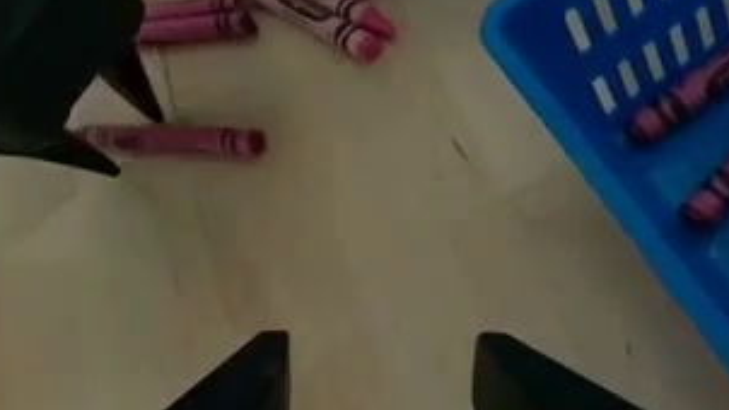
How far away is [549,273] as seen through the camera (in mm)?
203

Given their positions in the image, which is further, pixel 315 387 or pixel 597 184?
pixel 315 387

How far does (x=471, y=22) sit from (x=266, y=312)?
10.9 centimetres

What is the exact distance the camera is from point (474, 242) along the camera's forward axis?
0.215 meters

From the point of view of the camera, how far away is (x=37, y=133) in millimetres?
169

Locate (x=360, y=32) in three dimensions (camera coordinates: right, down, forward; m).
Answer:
(-0.002, -0.055, 0.253)

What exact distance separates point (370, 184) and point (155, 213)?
83 millimetres

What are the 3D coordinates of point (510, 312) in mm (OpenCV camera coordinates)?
(37, 28, 204)

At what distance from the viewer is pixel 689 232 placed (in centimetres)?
19.0

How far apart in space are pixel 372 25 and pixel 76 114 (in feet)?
0.437

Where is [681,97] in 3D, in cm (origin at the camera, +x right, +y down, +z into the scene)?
(7.8, -2.6, 19.8)

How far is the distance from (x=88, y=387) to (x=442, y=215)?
0.131 meters

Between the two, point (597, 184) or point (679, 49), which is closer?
point (597, 184)

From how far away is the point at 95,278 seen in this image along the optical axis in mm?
271

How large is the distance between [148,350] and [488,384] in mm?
174

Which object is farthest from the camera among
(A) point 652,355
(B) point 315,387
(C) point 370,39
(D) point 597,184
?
(C) point 370,39

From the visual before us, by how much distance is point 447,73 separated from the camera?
0.793 feet

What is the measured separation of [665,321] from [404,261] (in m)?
0.070

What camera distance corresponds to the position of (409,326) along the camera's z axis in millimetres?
214

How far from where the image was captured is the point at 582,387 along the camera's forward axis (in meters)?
0.088

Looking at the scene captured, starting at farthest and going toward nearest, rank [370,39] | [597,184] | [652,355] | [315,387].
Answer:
[370,39]
[315,387]
[652,355]
[597,184]

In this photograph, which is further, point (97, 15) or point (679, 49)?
point (679, 49)

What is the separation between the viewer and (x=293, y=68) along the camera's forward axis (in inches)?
10.61
